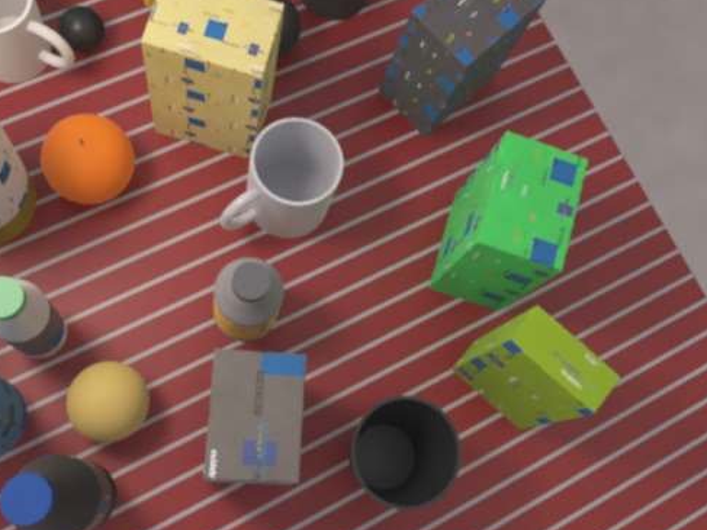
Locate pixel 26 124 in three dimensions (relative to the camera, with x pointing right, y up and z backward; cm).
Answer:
(-30.3, 13.1, -82.6)

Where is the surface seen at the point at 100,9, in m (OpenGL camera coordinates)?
(-0.246, 0.248, -0.865)

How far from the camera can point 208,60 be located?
67.8cm

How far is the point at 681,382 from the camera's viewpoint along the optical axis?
863mm

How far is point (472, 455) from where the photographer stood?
814 millimetres

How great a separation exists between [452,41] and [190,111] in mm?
233

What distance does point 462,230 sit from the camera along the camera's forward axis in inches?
30.36

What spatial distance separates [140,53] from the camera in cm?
86.1

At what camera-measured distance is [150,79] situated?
0.733 metres

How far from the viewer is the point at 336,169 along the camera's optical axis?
77.9 cm

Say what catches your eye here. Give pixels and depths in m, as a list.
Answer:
- bottle [22, 317]: 0.661 m
- ball [108, 401]: 0.713 m
- box [459, 39]: 0.742 m

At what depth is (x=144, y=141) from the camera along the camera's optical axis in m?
0.839

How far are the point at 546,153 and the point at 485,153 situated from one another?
0.579 feet
